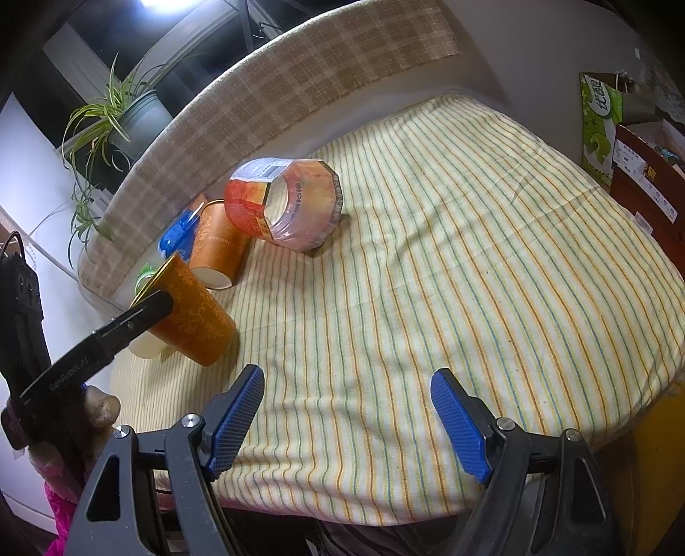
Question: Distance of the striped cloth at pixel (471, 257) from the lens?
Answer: 0.153 m

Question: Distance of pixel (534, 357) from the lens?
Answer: 0.105 m

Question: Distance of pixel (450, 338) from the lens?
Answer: 0.135 m

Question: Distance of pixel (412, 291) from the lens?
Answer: 0.163 m

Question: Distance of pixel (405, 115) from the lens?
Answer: 0.286 m

